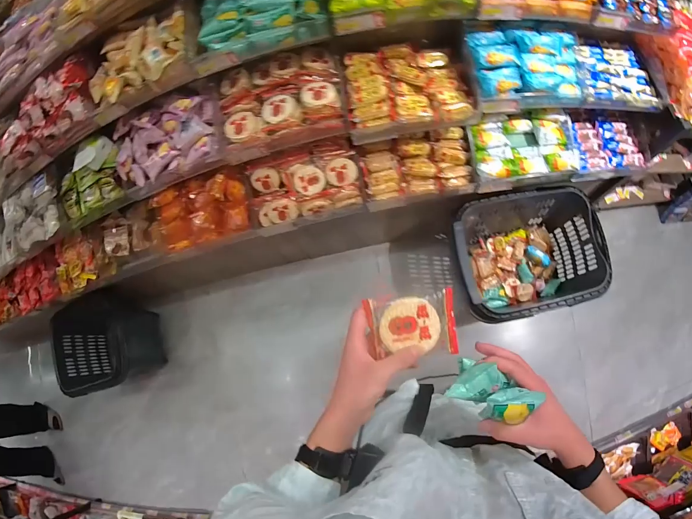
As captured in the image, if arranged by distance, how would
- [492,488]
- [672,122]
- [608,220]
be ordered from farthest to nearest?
[608,220], [672,122], [492,488]

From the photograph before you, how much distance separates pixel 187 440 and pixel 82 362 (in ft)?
2.177

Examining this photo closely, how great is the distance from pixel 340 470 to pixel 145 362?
1582mm

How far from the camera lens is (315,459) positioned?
15.25 inches

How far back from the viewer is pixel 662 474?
2.690 feet

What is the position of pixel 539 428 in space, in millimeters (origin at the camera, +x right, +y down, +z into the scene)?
(223, 195, 352)

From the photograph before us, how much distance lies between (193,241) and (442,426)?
81.2cm

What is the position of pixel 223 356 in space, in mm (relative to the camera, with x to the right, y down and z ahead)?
(-578, 428, 1595)

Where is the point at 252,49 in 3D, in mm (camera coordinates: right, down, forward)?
(-210, -447, 675)

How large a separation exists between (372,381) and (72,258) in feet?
4.116

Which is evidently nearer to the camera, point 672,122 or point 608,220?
point 672,122

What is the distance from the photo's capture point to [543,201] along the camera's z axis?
1.170 meters

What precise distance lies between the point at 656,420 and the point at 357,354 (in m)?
1.611

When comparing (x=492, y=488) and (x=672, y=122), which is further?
(x=672, y=122)

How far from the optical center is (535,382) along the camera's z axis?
0.382 metres

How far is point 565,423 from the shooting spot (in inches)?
13.85

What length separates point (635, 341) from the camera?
124.3cm

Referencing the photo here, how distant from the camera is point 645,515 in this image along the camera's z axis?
0.865 feet

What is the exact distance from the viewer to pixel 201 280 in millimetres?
1597

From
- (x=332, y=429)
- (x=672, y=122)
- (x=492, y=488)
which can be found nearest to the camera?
(x=492, y=488)

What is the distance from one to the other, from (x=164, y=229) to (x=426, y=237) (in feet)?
3.391

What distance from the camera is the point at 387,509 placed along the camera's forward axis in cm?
25.6
